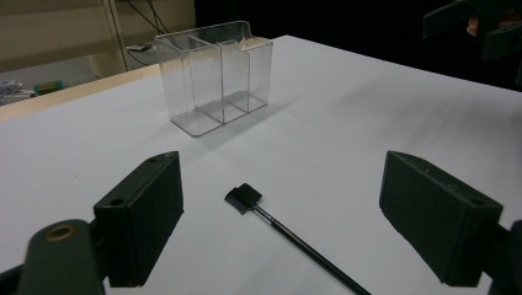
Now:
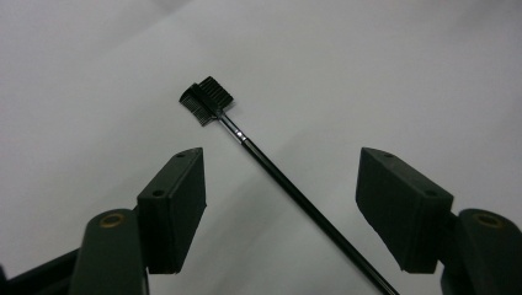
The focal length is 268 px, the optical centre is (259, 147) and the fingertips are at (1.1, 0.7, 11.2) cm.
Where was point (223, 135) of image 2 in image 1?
[257, 220]
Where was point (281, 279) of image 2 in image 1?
out of view
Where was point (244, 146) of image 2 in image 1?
[273, 226]
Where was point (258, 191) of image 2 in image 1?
[287, 257]
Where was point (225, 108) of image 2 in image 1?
[258, 202]
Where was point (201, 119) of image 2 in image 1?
[240, 210]
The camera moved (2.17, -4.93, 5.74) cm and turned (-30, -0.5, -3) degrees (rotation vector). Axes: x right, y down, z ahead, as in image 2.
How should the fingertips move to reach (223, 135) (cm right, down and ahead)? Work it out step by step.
Match in image 1: (257, 220)
Lens distortion: small
Corrected for the turn = (257, 220) rotated by (30, 0.5, 3) degrees = (259, 76)
Parallax in y = 76 − 135 = -59 px
Pixels from centre = 76 − 147 = -71 px
Depth = (focal length × move down − pixels from centre × move ahead) ÷ parallax = (268 × (-4.93) − (-71) × 5.74) ÷ (-59) = (-1321.24 − (-407.54)) ÷ (-59) = -913.7 ÷ (-59) = 15.5 cm
Right of the camera = (x − centre x) × depth ÷ focal length = (223 − 259) × 15.5 ÷ 268 = -2.1 cm
Down from the camera = (y − centre y) × depth ÷ focal length = (135 − 147) × 15.5 ÷ 268 = -0.7 cm
From the fingertips = (right, down, depth) − fingertips = (-2.1, -0.7, 15.5) − (1.1, 0.7, 11.2) = (-3.2, -1.4, 4.3) cm
Would the fingertips close on that exact spot? no
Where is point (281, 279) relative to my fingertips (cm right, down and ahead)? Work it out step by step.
Match in image 1: out of view, so can't triangulate
Estimated depth ≈ 12.8 cm
Right of the camera = (x − centre x) × depth ÷ focal length = (281 − 259) × 12.8 ÷ 268 = 1.1 cm
Down from the camera = (y − centre y) × depth ÷ focal length = (279 − 147) × 12.8 ÷ 268 = 6.3 cm
From the fingertips = (right, down, depth) − fingertips = (1.1, 6.3, 12.8) − (1.1, 0.7, 11.2) = (0.0, 5.6, 1.6) cm
Would the fingertips close on that exact spot? no
